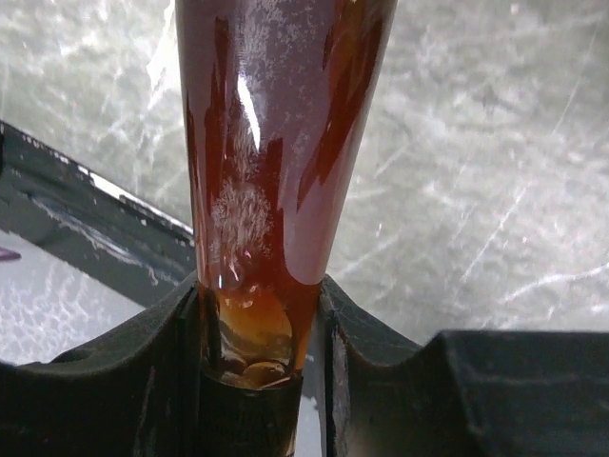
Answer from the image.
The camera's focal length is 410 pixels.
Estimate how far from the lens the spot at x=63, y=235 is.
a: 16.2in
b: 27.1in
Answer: a: 16.2in
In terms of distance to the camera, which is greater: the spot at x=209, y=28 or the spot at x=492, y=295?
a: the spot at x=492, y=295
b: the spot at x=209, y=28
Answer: a: the spot at x=492, y=295
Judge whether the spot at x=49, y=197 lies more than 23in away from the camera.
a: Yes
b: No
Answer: b: No
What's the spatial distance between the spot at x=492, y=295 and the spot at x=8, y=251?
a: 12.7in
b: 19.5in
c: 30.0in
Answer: b: 19.5in
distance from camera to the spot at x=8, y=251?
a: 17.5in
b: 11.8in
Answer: a: 17.5in
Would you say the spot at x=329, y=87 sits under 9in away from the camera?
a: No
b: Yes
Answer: b: Yes
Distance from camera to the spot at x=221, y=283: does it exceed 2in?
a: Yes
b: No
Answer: a: Yes
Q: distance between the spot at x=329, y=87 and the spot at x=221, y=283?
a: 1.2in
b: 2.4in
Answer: b: 2.4in
